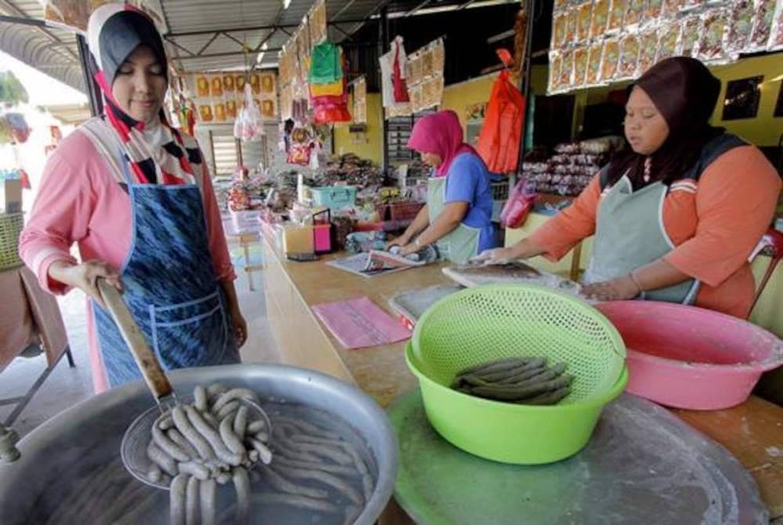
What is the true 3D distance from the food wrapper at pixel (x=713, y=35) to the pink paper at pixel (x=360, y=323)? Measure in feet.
4.5 ft
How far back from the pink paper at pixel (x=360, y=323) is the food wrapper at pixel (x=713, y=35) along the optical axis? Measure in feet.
1.2 ft
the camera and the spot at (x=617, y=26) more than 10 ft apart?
no
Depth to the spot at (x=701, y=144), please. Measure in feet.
3.6 ft
